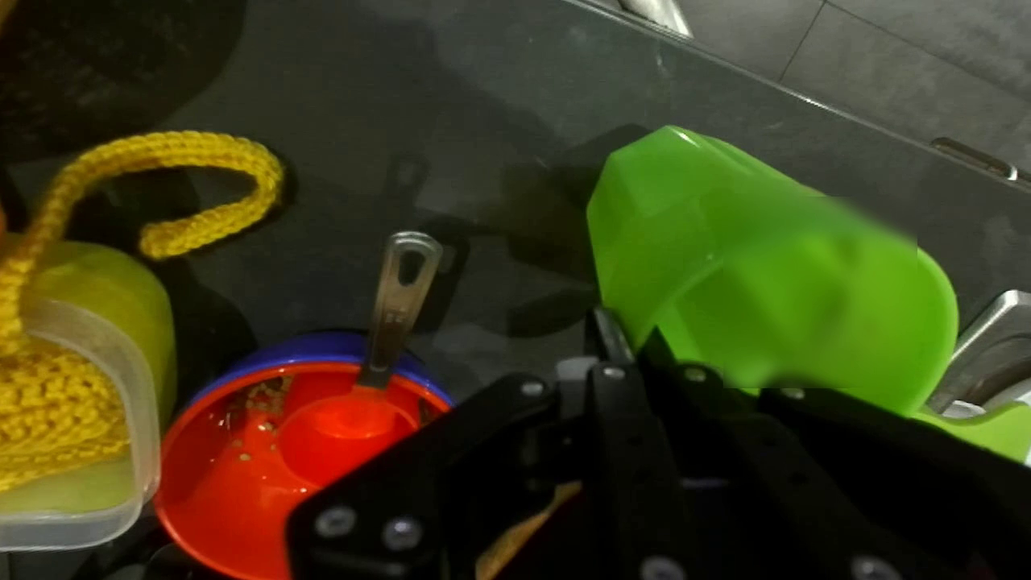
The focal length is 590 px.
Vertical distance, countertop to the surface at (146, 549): 2.4 cm
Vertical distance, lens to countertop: 24.1 cm
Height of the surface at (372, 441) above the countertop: 2.0 cm
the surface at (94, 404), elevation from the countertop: 6.2 cm
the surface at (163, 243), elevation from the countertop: 1.8 cm
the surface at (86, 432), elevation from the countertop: 6.7 cm
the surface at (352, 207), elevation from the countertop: 0.0 cm
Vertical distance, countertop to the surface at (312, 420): 2.2 cm
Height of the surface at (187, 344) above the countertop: 0.0 cm
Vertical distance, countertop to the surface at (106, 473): 4.8 cm
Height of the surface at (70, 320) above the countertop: 6.6 cm
